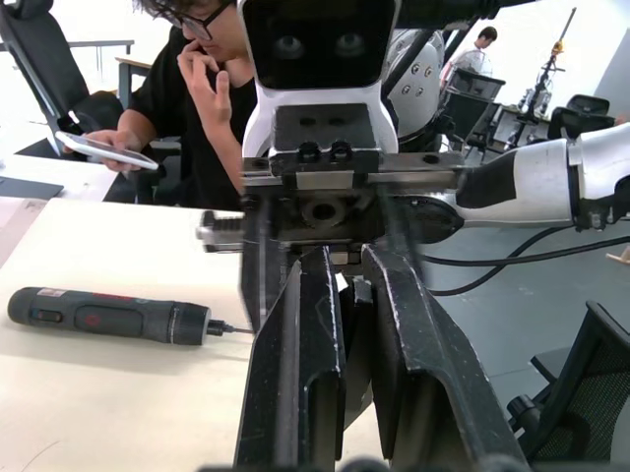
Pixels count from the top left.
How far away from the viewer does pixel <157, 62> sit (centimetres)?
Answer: 88.9 cm, roughly.
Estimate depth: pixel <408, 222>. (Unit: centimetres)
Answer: Maybe 13.1 cm.
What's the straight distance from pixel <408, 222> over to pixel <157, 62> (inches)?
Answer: Looks like 37.0 in.
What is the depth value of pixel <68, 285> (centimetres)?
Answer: Approximately 40.4 cm.
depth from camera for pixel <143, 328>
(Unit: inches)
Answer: 13.5 in.
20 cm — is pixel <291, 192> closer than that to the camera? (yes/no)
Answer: yes
